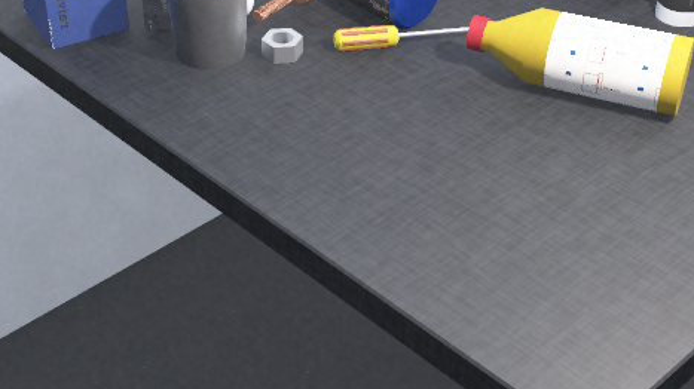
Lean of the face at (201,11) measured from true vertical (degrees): 2 degrees
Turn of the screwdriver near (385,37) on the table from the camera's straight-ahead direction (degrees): 79 degrees
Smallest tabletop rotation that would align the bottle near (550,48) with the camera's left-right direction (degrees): 22 degrees
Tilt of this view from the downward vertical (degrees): 52 degrees
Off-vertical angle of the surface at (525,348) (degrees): 90 degrees
